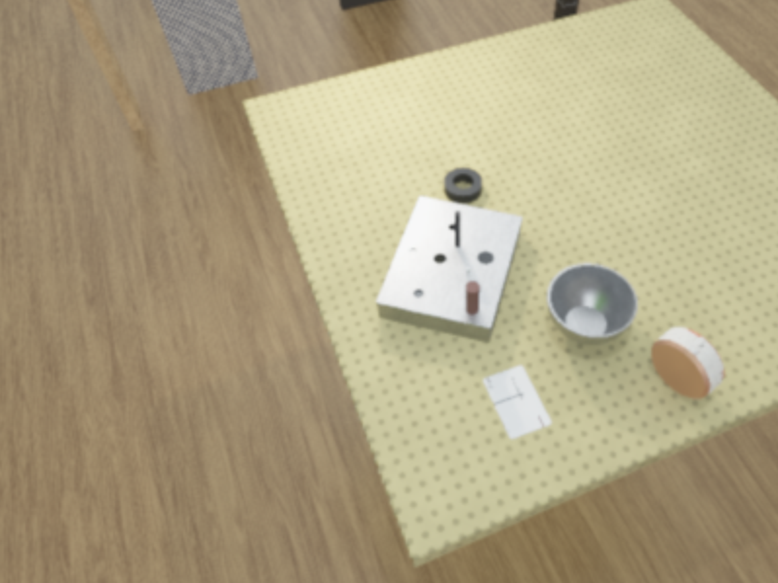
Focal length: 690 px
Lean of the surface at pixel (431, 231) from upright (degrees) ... 90
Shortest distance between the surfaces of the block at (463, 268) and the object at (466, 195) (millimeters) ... 34
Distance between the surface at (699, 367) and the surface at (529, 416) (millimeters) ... 205
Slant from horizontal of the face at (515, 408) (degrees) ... 0
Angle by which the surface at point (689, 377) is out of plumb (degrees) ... 0
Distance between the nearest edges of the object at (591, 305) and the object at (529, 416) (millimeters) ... 65
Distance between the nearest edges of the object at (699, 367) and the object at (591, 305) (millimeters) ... 35
